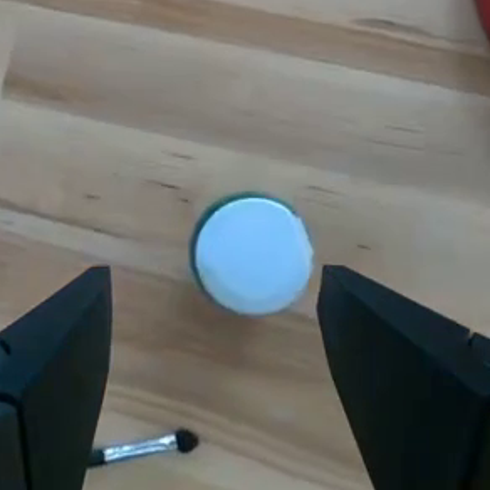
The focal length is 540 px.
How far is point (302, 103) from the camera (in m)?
0.230
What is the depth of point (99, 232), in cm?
23.5
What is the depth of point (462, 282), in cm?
21.9
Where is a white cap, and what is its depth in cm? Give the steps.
Pixel: (252, 250)
Opposite edges: (192, 255), (312, 255)
Apparent size = 312 − 192 = 120 px
Actual size ≈ 2.8 cm
Distance = focal length × actual size ÷ apparent size = 540 × 2.8 ÷ 120 = 12.6 cm
